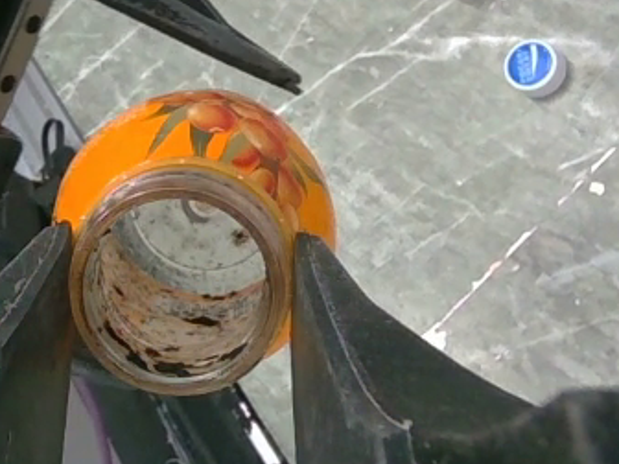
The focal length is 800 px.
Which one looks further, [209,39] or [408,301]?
[408,301]

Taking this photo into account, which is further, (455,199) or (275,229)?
(455,199)

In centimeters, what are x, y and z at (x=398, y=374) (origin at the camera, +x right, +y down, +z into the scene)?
(0.9, 1.4, 8.4)

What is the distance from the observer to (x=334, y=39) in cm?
54.2

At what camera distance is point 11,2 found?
0.221 metres

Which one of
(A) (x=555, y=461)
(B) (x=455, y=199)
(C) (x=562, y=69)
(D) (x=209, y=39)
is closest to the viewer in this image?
(A) (x=555, y=461)

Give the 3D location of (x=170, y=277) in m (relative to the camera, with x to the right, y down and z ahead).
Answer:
(-0.026, 0.008, 0.150)

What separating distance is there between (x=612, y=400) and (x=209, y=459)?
21.88 inches

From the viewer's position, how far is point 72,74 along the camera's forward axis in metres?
0.696

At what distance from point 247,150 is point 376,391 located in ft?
0.283

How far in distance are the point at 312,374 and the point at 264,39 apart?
51.4cm

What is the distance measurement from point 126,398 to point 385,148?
0.912ft

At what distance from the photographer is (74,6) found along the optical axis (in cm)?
70.7

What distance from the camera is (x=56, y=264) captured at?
0.396ft

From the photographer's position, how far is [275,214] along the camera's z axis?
0.468 feet

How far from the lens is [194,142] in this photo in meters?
0.152

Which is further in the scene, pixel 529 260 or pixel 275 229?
pixel 529 260

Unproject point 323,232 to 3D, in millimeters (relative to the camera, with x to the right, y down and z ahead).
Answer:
(2, 0, 168)

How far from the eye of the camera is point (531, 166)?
461 mm

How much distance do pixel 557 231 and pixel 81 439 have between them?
39.8 cm

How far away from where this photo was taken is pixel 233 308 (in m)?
0.148

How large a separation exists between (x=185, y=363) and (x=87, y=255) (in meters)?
0.026

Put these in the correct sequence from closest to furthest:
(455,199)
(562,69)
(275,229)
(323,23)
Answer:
(275,229) < (562,69) < (455,199) < (323,23)
